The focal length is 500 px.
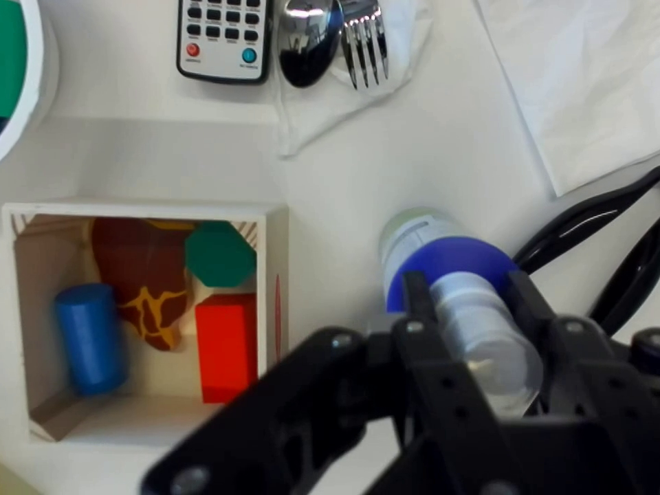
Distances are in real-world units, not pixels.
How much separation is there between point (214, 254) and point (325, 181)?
0.080 meters

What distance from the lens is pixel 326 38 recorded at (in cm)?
27.2

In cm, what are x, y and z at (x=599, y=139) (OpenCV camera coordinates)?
(16.1, -6.5, 29.0)

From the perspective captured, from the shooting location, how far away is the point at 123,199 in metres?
0.314

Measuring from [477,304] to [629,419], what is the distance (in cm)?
6.4

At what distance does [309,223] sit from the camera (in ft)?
1.037

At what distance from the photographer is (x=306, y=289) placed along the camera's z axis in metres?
0.323

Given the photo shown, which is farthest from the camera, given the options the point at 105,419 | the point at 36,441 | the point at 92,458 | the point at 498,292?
the point at 92,458

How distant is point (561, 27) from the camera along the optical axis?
0.282m

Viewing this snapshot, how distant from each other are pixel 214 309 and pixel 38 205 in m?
0.103

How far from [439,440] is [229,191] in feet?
0.851

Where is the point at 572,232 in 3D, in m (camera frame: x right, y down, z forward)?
(0.140, -0.009, 0.281)

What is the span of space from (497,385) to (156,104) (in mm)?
266

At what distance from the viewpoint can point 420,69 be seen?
11.61 inches

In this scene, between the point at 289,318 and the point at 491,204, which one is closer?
the point at 491,204

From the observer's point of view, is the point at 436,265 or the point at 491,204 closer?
the point at 436,265

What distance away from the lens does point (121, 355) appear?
0.320 metres

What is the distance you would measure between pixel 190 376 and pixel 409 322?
24.7 cm

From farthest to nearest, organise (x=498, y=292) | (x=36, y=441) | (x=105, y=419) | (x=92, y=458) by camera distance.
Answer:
(x=92, y=458), (x=105, y=419), (x=36, y=441), (x=498, y=292)

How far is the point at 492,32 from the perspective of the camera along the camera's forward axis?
11.31 inches

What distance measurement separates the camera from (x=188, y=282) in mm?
324

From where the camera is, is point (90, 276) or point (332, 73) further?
point (90, 276)

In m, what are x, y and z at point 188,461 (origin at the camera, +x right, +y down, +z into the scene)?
(-0.023, 0.036, 0.086)
